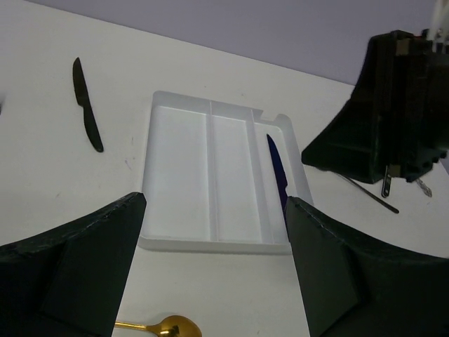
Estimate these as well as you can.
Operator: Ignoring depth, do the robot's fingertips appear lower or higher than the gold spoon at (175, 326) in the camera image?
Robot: higher
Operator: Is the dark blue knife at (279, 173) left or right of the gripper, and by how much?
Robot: 0.101 metres right
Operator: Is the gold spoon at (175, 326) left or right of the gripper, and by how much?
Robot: 0.049 metres left
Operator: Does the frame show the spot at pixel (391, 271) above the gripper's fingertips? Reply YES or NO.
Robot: NO
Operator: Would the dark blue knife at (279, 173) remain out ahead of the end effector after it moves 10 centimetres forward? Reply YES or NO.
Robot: YES
